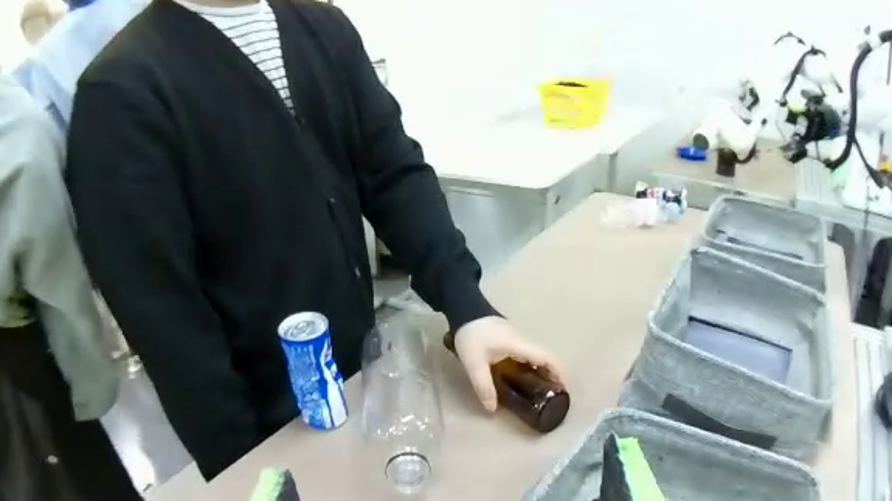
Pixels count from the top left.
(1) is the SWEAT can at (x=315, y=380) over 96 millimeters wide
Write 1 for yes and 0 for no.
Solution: 0
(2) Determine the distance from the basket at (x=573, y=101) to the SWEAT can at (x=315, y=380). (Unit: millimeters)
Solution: roughly 1917 millimeters
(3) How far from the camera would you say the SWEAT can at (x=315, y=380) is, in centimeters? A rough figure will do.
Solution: roughly 58 centimeters
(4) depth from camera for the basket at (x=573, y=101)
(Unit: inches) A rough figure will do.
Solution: roughly 82 inches
